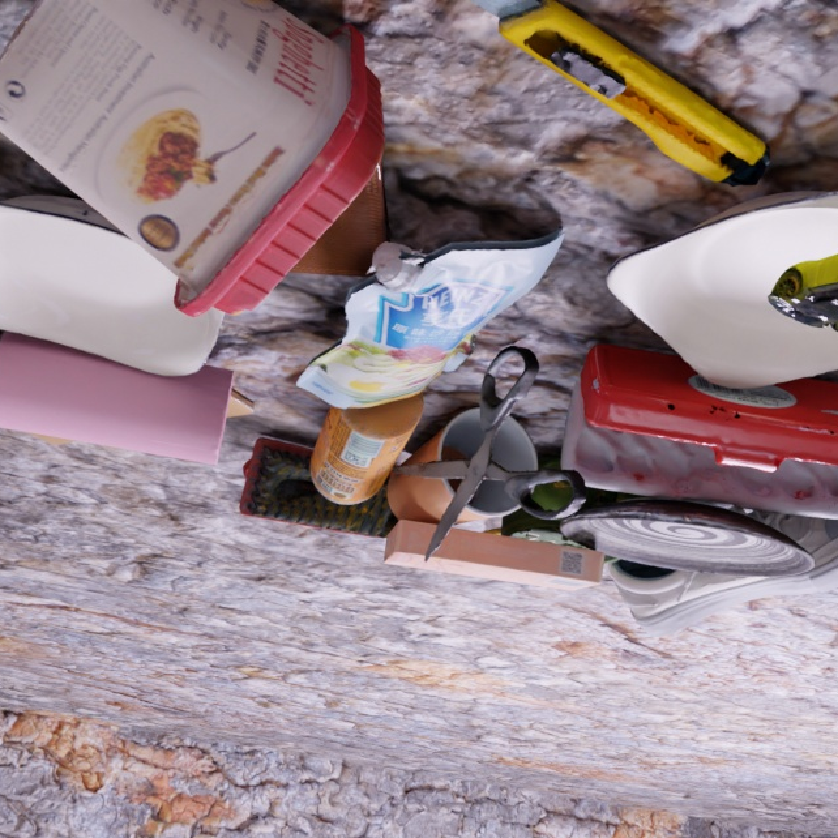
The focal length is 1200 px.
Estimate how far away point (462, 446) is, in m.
0.848
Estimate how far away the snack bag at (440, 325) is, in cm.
68.0
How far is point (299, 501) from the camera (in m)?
0.928
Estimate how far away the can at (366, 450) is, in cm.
84.0
